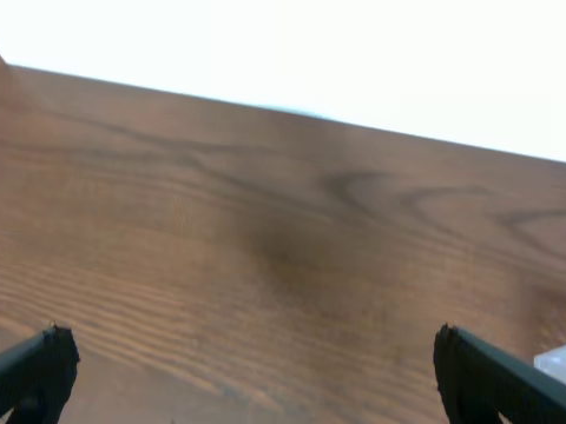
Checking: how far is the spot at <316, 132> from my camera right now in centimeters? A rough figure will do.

50

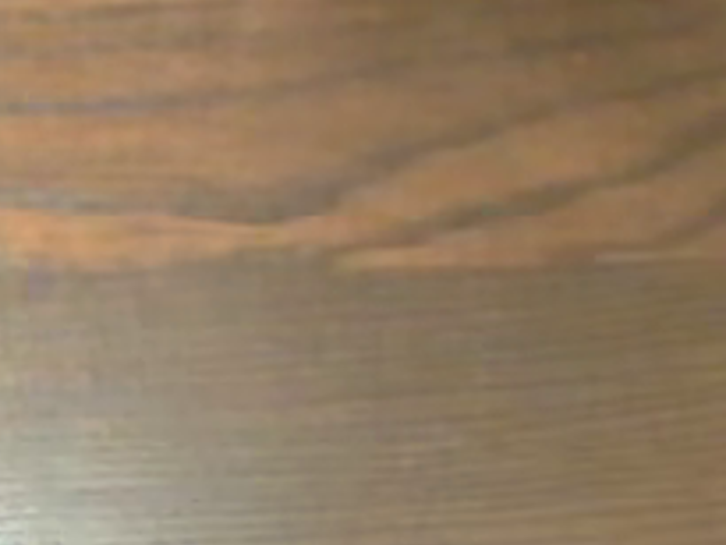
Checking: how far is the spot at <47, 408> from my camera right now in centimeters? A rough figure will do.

32

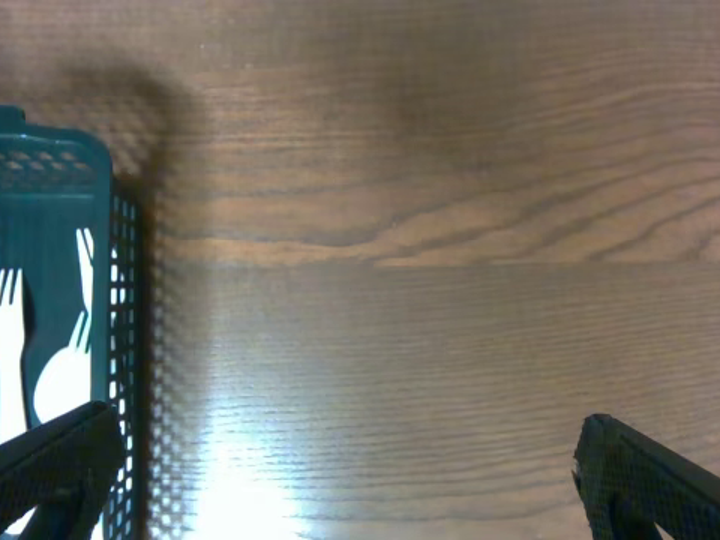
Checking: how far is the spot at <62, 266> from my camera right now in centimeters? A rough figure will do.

30

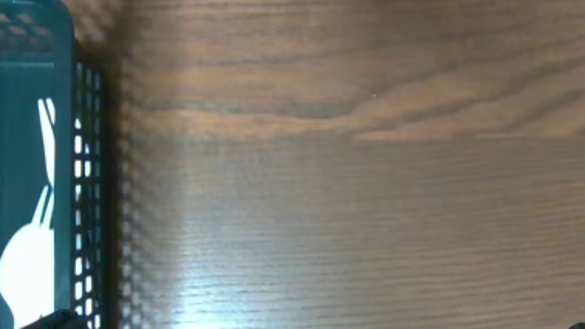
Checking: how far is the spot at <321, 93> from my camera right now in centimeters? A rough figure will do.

31

